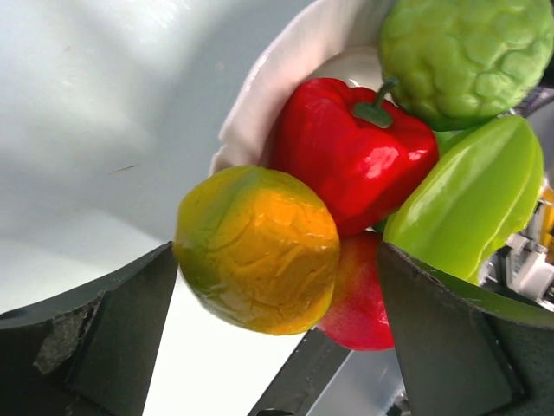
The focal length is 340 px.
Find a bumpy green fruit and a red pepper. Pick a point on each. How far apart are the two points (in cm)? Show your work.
Bumpy green fruit: at (467, 56), depth ≈ 13.8 cm
Red pepper: at (354, 152), depth ≈ 14.2 cm
Difference across the image ≈ 6.0 cm
Depth difference = 14.2 - 13.8 = 0.4 cm
Distance = √(difference across the image² + depth difference²) = √(6.0² + 0.4²) = 6.0 cm
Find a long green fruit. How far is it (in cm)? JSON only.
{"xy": [471, 204], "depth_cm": 14.8}
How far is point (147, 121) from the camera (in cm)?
15.8
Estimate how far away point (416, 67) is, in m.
0.149
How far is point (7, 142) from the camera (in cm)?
12.8
